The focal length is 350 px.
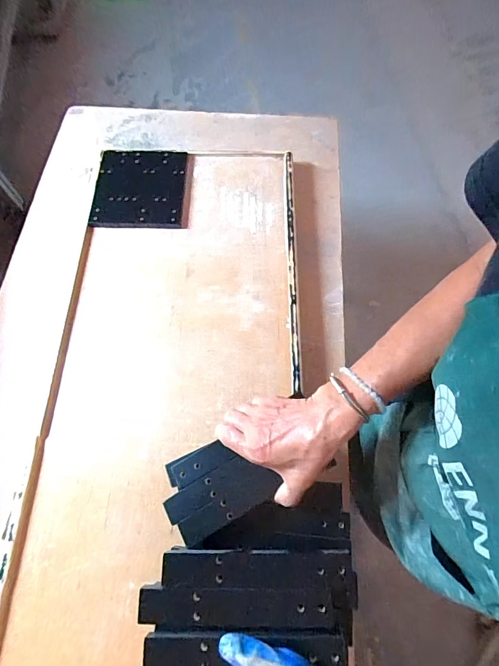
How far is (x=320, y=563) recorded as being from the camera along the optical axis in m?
0.34

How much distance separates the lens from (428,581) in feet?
1.29

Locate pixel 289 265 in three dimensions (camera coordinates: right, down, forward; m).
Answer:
(0.072, -0.123, 0.634)

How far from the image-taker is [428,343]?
33.5cm

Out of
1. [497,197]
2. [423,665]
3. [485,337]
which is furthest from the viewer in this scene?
[423,665]

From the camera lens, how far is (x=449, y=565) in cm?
38.0

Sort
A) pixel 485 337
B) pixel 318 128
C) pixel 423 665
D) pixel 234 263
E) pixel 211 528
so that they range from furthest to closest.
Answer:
pixel 423 665 > pixel 318 128 > pixel 234 263 > pixel 211 528 > pixel 485 337

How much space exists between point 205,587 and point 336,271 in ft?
1.79

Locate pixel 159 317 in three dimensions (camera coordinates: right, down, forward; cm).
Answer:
(-15.4, -2.7, 59.9)

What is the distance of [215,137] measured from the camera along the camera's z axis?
2.815ft

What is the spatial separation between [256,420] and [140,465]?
0.23m

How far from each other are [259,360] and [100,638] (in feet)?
1.38

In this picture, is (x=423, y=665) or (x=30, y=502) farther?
(x=423, y=665)

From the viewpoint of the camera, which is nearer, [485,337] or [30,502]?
[485,337]

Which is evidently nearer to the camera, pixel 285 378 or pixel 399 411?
pixel 399 411

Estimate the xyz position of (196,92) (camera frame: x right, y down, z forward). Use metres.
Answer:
(-0.367, -1.680, 2.440)

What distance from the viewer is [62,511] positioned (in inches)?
19.47

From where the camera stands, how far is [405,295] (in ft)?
5.14

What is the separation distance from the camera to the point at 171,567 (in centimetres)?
34.6

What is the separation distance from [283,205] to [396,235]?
0.92 meters

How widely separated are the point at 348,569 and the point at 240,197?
63.9 cm

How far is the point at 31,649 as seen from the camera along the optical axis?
0.44m

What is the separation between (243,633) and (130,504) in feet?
0.79
